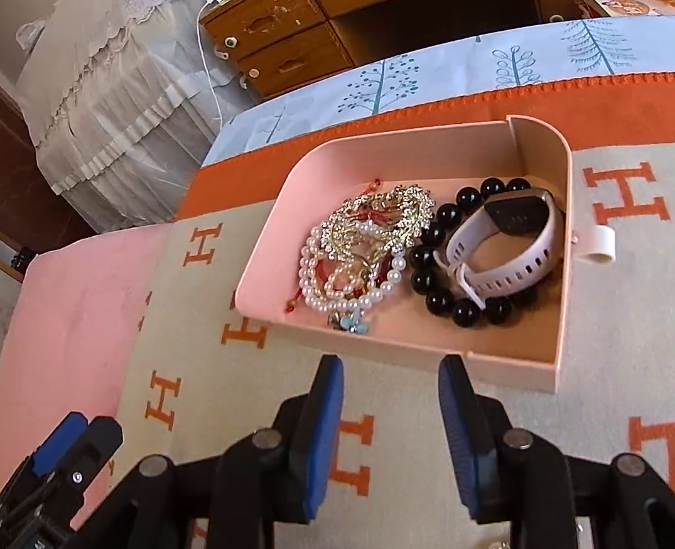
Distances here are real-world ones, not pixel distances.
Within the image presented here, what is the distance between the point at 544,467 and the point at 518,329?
0.406 ft

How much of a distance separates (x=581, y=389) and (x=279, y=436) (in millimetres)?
141

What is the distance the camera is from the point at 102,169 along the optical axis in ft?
4.634

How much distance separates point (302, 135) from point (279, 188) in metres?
0.065

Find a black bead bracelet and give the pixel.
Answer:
(452, 286)

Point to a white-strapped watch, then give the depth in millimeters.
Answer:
(508, 242), 195 millimeters

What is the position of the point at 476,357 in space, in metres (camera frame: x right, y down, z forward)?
(0.051, 0.031, 0.133)

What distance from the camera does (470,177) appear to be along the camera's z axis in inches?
9.07

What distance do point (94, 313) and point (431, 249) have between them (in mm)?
805

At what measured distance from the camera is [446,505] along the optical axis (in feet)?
0.502

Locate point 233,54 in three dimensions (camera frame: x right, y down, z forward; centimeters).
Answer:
(-32.0, -62.6, 95.5)

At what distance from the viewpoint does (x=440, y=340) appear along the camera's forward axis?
0.629 ft

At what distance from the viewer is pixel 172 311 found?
0.335 meters

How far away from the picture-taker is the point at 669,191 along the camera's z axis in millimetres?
155

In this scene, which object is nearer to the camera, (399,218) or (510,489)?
(510,489)

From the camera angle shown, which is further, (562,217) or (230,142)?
(230,142)

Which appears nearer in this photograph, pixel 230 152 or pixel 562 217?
pixel 562 217

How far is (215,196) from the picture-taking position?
1.265ft

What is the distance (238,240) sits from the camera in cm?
32.7
